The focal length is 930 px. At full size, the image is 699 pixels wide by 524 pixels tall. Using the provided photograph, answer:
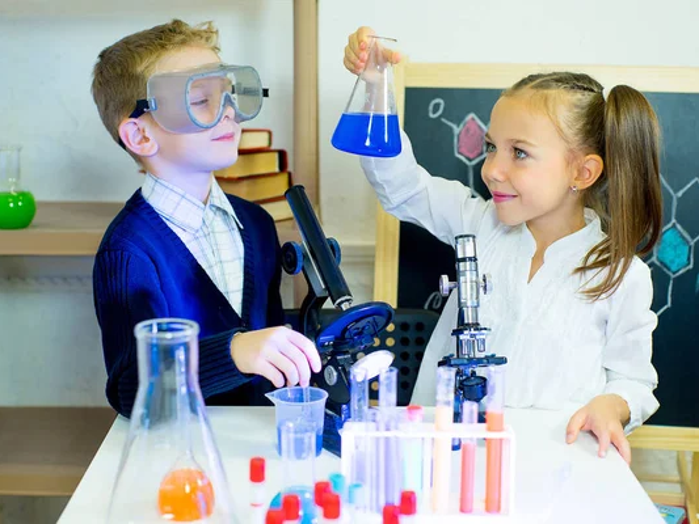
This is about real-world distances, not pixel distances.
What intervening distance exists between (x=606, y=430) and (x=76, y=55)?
1452 millimetres

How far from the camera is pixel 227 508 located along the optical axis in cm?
97

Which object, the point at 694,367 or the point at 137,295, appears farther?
the point at 694,367

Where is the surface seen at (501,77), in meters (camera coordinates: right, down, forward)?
(0.31, -0.37, 1.88)

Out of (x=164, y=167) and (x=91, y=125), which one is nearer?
(x=164, y=167)

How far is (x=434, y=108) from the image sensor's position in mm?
1909

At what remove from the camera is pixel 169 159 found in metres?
1.50

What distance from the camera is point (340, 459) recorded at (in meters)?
1.20

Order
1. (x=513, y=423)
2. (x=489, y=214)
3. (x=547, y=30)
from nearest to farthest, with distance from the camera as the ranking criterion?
(x=513, y=423) → (x=489, y=214) → (x=547, y=30)

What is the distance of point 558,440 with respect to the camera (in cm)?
127

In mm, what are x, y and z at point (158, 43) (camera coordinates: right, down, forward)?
(-310, -353, 1492)

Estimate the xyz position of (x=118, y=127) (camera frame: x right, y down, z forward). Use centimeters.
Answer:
(-38, -22, 152)

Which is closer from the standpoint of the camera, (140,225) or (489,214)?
(140,225)

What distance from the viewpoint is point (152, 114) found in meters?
1.45

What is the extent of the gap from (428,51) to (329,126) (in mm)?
277

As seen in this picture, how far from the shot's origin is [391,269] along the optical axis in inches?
75.9

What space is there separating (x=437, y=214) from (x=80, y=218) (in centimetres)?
75

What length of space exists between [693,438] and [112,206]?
1.34 metres

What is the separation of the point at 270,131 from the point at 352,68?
523 mm

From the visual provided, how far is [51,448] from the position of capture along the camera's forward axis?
197 centimetres

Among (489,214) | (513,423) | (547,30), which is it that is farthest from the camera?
(547,30)

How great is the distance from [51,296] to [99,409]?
29cm

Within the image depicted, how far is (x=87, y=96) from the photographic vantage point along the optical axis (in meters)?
2.10
